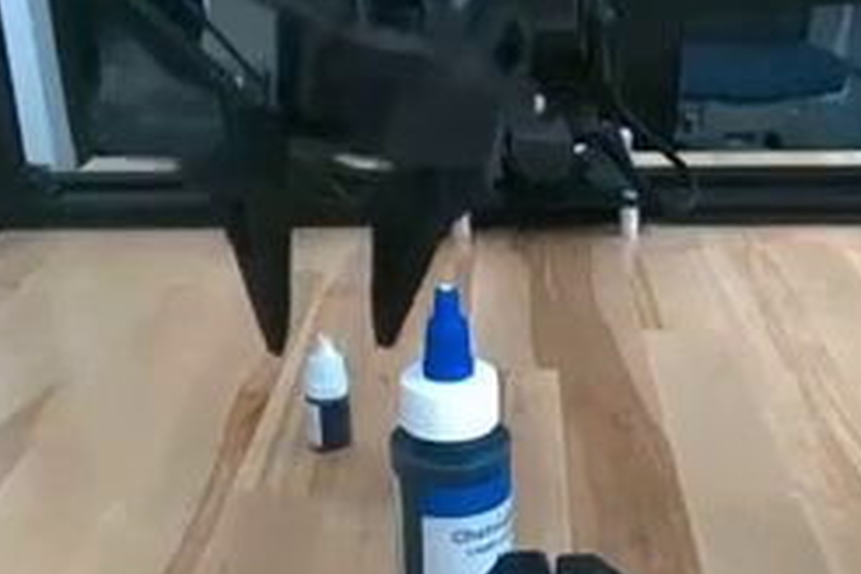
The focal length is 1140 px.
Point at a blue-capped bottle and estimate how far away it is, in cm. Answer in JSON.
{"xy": [453, 439], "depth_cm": 30.8}
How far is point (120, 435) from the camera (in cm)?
49.2
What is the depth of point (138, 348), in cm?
57.8
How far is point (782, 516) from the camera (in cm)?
42.2
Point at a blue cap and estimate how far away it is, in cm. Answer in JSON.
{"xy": [446, 365], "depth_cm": 30.7}
